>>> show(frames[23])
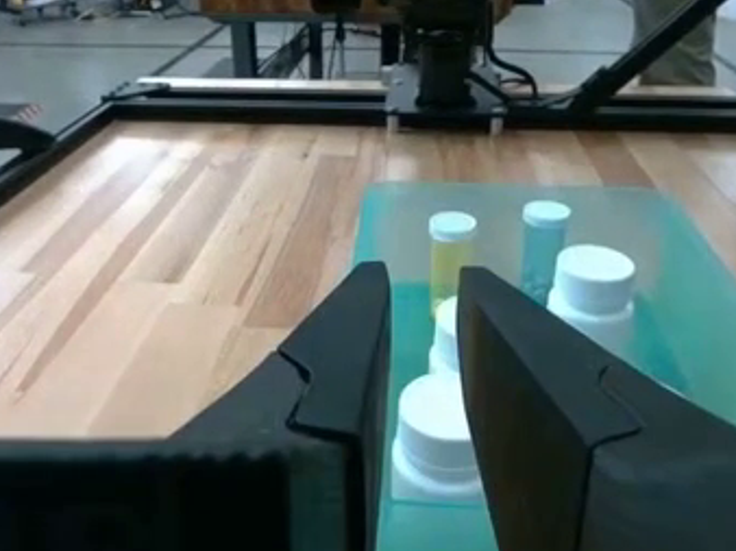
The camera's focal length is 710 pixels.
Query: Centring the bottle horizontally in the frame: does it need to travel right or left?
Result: Left.
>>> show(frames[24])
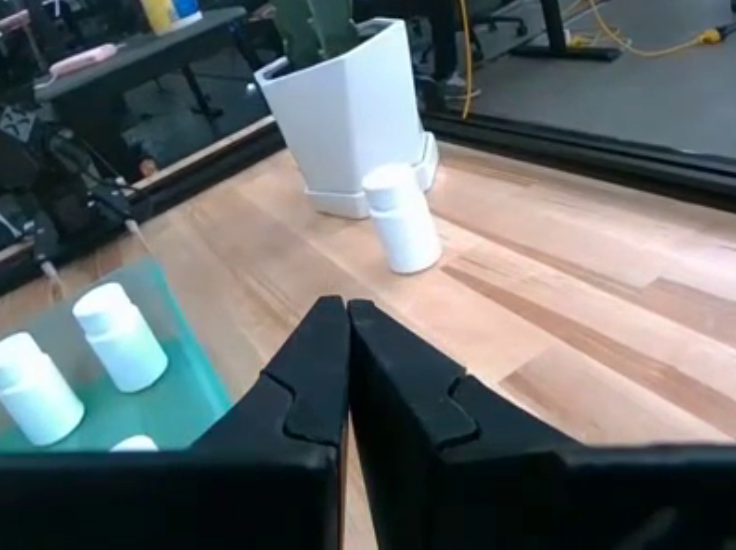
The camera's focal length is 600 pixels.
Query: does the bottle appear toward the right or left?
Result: Left.
